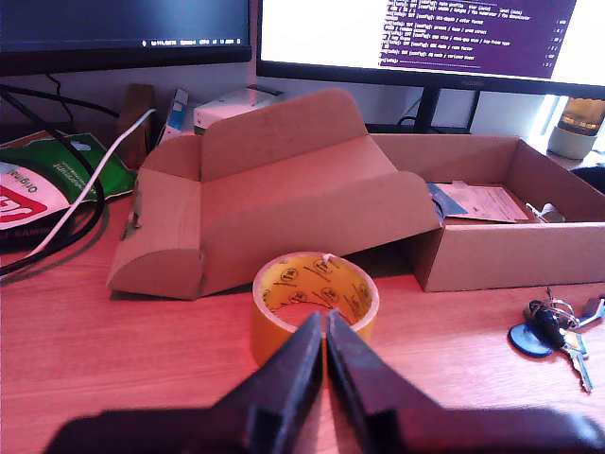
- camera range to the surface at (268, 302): 32.1 centimeters
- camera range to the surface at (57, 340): 29.9 centimeters
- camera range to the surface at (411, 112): 76.8 centimeters
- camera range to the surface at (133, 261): 31.7 centimeters
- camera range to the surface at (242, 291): 35.8 centimeters
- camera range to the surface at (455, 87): 58.7 centimeters
